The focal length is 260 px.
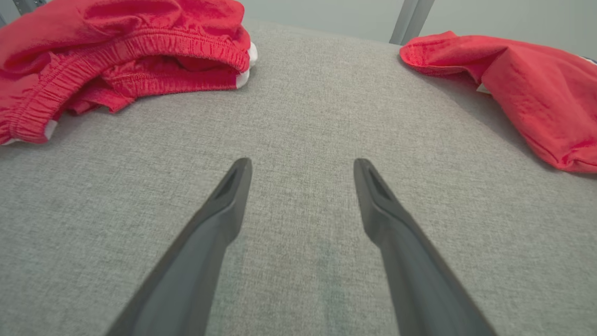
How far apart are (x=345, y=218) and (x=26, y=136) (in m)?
0.203

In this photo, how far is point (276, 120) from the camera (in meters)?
0.198

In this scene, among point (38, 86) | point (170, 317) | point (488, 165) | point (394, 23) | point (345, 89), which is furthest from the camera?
point (394, 23)

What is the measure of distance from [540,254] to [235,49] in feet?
0.819

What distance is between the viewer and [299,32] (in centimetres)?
32.3

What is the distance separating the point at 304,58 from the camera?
0.269 metres

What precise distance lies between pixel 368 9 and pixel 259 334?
67.1 centimetres

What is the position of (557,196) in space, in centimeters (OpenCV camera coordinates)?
(19.0, 2.2, 18.3)

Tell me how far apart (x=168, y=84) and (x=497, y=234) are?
0.843ft

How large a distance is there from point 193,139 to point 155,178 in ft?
0.122

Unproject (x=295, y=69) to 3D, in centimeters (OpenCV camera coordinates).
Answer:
(-0.3, -9.9, 25.0)

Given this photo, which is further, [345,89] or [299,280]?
[345,89]

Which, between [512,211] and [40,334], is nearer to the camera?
[40,334]

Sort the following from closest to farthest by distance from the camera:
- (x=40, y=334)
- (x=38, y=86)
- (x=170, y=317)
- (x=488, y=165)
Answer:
(x=170, y=317)
(x=40, y=334)
(x=38, y=86)
(x=488, y=165)

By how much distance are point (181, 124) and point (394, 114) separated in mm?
175

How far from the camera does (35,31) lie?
14.7 centimetres

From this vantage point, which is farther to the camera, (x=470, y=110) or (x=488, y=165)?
(x=470, y=110)

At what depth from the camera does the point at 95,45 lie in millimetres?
164

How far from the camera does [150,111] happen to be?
19.0 centimetres

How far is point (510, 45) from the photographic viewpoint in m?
0.199

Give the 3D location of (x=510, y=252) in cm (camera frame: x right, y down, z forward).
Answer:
(12.7, 5.1, 15.3)

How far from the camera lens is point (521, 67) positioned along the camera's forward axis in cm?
19.4

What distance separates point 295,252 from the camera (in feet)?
0.461
